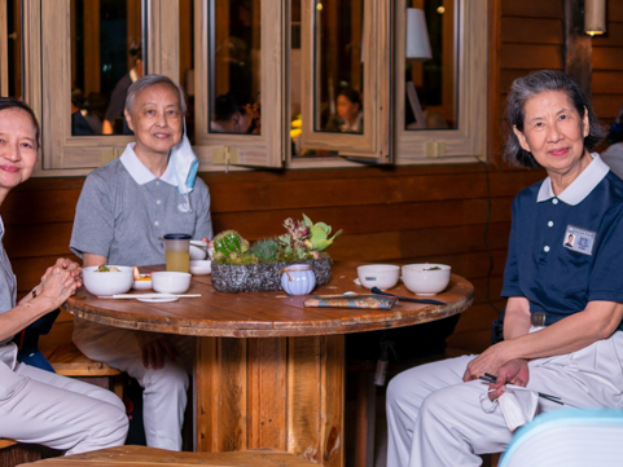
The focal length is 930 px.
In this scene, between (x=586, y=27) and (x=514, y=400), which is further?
(x=586, y=27)

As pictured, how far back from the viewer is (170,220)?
3.17 metres

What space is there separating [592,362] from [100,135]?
2.24 m

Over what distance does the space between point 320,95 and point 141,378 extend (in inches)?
70.5

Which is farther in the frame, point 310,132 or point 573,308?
point 310,132

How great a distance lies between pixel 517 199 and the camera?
2625mm

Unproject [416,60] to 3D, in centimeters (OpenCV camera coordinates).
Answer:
(52, -86, 468)

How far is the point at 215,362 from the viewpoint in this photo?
8.08 ft

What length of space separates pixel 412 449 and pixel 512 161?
89cm

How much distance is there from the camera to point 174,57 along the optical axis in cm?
389

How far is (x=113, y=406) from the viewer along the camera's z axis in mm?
2436

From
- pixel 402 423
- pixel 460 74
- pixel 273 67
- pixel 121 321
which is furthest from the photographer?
pixel 460 74

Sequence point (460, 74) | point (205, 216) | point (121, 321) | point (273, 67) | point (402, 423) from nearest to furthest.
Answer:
1. point (121, 321)
2. point (402, 423)
3. point (205, 216)
4. point (273, 67)
5. point (460, 74)

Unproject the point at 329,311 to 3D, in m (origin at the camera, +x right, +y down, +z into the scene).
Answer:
(0.04, 0.18, 2.23)

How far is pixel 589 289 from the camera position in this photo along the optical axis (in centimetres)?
235

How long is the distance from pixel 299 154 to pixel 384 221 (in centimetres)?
53

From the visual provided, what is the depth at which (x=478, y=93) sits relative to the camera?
4808 millimetres

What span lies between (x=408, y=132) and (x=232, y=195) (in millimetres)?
1075

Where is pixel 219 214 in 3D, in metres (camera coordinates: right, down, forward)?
(-0.39, -0.08, 3.97)

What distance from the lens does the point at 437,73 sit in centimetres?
496

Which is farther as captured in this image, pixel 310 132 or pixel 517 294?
pixel 310 132

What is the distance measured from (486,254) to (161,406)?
2.42 metres

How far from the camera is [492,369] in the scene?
2388 millimetres
